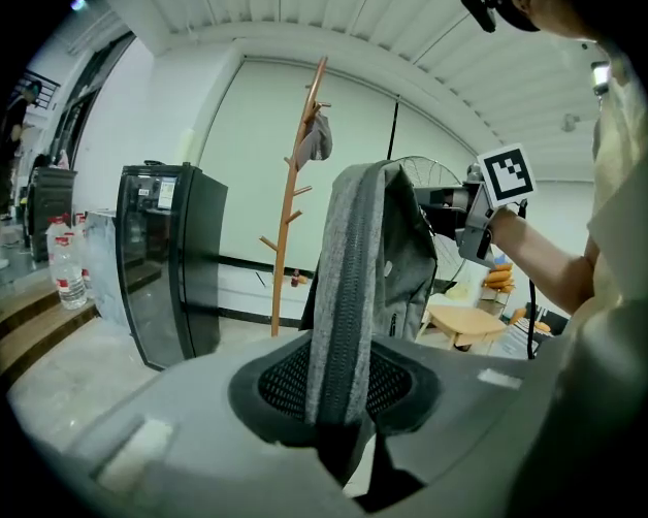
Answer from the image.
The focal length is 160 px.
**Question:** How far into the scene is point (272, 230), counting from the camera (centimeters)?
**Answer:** I'd estimate 130.4 cm.

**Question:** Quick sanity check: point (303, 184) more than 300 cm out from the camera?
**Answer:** No

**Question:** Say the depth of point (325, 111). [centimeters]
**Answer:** It's about 111.7 cm away.

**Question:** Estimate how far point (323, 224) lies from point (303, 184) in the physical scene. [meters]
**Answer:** Just about 0.389 m.

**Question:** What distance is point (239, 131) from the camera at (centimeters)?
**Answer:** Approximately 105.2 cm.

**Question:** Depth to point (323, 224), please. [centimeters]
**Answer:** 135.2 cm or so.

